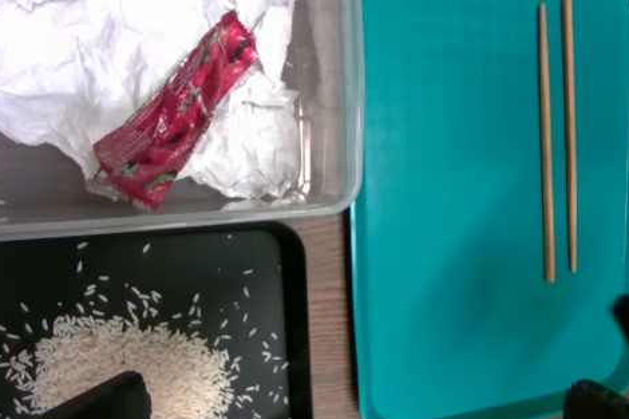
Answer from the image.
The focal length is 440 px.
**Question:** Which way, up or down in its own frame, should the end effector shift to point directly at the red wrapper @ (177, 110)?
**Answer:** Up.

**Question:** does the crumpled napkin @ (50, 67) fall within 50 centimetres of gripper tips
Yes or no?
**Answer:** Yes.

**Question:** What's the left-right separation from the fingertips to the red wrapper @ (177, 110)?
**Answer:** Left 10.5 centimetres.

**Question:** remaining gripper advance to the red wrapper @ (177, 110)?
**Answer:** 18.7 centimetres.

